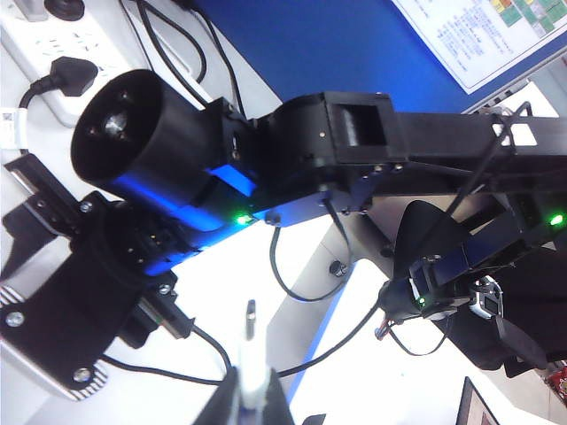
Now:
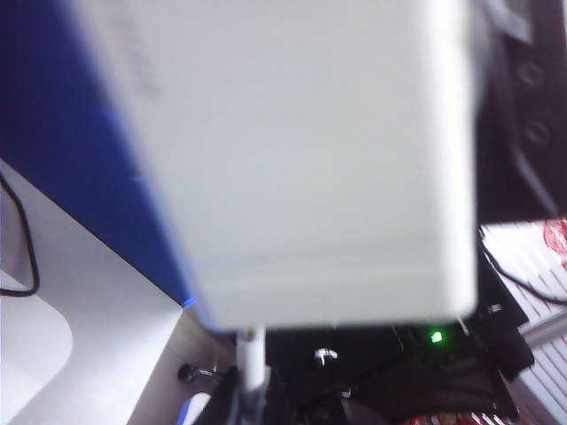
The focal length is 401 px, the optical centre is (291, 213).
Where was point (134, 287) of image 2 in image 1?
hidden
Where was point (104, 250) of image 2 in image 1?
hidden
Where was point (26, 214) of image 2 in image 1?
[235, 79]
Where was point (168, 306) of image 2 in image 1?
hidden
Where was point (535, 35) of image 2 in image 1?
out of view
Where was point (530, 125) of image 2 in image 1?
out of view
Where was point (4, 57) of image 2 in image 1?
out of view
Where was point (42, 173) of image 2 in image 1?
[249, 44]
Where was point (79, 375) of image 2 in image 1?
hidden
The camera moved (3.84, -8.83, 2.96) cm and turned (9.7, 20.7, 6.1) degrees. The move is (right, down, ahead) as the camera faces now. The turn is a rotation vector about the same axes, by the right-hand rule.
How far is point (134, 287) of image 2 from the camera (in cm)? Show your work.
In image 1: hidden, so can't triangulate
Depth by eye ≈ 63.9 cm
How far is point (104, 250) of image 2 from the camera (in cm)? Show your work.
In image 1: hidden, so can't triangulate
Depth by eye ≈ 63.8 cm
